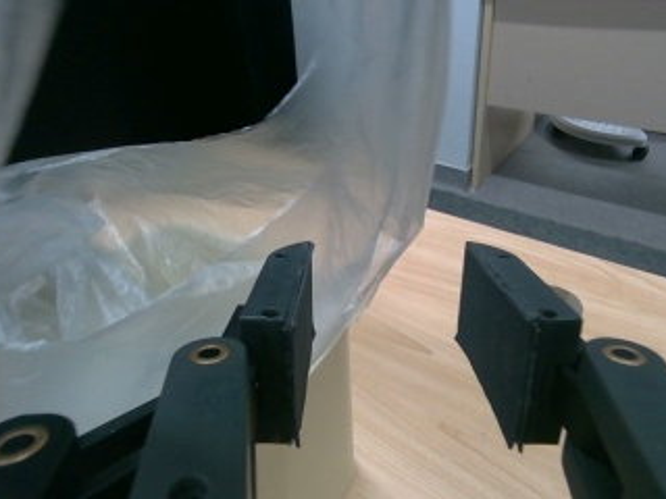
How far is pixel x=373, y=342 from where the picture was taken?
37.6 centimetres
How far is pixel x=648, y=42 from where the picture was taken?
111.9 centimetres
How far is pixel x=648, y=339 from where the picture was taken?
34.5 centimetres
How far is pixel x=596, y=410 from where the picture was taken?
6.0 centimetres
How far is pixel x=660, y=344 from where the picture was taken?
34.0 centimetres
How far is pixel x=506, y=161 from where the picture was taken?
179.1 centimetres
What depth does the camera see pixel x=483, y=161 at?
162.6 centimetres
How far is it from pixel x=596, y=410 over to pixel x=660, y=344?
36.0 centimetres
